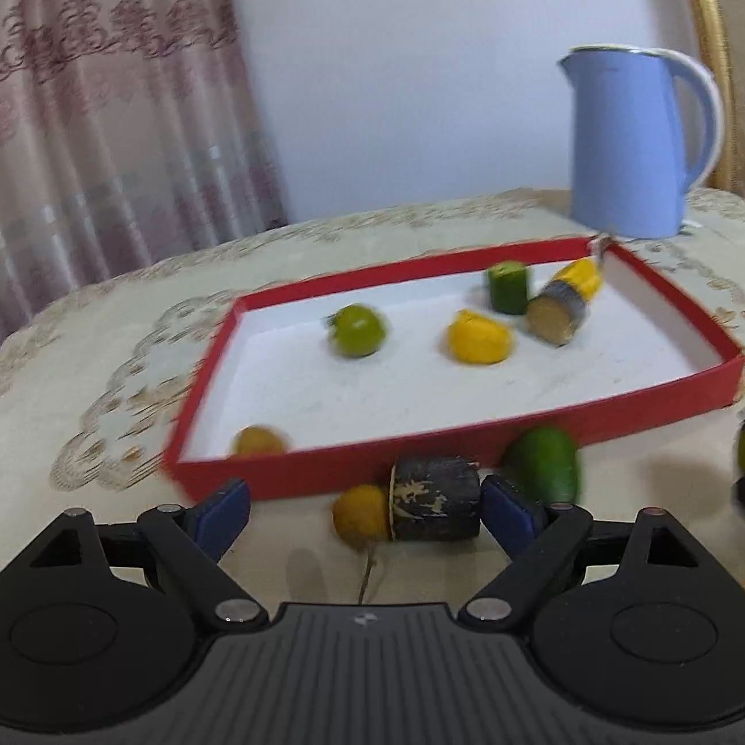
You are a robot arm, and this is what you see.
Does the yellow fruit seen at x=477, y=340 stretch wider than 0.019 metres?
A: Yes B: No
A: Yes
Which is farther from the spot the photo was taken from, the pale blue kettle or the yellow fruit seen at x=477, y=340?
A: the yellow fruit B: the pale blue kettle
B: the pale blue kettle
